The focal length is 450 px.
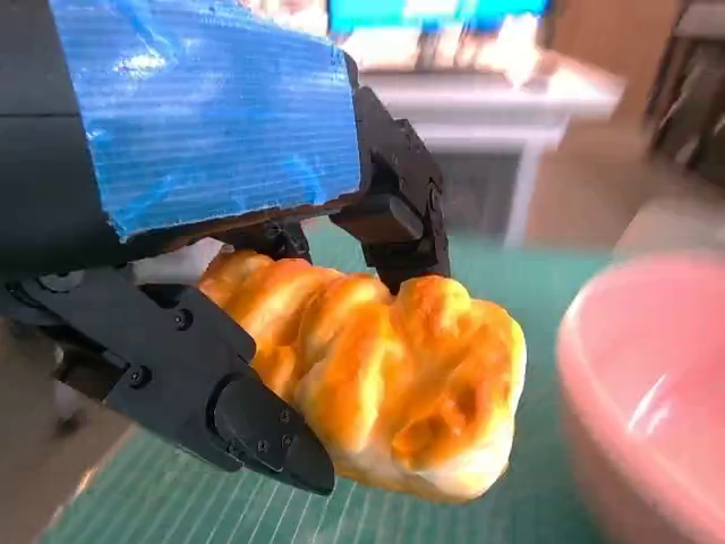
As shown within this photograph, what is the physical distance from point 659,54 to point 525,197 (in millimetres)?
2788

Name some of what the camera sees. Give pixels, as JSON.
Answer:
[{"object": "bread", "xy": [385, 391]}]

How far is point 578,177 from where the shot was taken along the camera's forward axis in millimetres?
2764

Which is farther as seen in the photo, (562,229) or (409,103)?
(562,229)

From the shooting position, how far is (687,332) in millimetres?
249

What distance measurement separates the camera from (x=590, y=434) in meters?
0.162

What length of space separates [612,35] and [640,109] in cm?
59.0

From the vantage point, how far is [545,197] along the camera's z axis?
247.6 centimetres

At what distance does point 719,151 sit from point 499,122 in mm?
2137

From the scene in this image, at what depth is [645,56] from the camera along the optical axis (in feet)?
10.592

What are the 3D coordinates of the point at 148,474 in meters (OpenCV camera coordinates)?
(-0.114, 0.108, 0.237)

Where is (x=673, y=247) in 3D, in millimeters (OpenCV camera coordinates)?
(740, -64, 1042)

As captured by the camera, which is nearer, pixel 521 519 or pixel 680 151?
pixel 521 519

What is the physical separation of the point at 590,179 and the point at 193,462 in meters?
2.985

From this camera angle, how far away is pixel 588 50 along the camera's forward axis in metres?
3.382

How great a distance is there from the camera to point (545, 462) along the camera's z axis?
24.6 centimetres

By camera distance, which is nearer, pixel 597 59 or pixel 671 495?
pixel 671 495

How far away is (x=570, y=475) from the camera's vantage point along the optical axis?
9.39 inches
